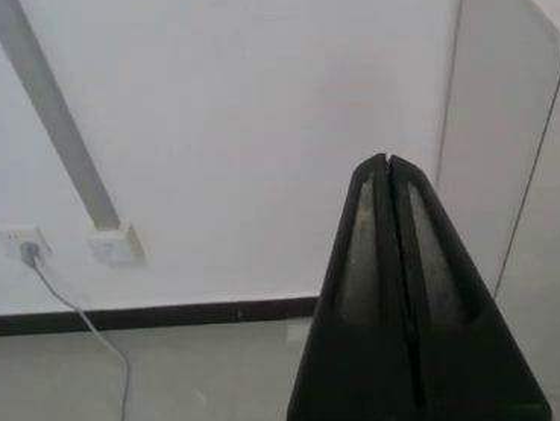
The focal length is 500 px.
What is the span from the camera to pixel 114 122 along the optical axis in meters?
0.684

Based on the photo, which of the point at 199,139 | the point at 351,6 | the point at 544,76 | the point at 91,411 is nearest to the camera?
the point at 544,76

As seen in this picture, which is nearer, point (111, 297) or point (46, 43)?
point (46, 43)

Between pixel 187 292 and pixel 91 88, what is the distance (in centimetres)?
40.8

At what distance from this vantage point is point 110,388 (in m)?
0.910

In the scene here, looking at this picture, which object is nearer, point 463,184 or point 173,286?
point 463,184

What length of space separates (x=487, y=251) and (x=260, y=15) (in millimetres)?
372

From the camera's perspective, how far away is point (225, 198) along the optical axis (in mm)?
768

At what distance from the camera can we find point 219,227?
31.92 inches

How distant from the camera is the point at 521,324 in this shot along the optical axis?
55.8cm

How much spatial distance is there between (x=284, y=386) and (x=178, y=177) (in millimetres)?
402

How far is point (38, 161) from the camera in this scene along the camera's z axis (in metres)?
0.729

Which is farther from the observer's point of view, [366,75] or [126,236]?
[126,236]

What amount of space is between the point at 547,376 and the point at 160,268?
2.054 ft

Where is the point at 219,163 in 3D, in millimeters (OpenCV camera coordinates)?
(-85, -67, 724)

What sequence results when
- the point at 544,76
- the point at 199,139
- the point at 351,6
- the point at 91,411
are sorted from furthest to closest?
the point at 91,411 → the point at 199,139 → the point at 351,6 → the point at 544,76

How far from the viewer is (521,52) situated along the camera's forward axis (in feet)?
1.272

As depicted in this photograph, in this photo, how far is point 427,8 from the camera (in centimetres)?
56.3

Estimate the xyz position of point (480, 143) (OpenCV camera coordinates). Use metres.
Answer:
(0.215, -0.072, 0.512)

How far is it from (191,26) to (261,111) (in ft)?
0.447

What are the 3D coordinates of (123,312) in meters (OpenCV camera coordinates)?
(-0.279, 0.183, 0.948)

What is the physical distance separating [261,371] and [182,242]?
0.894ft

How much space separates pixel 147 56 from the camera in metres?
0.621
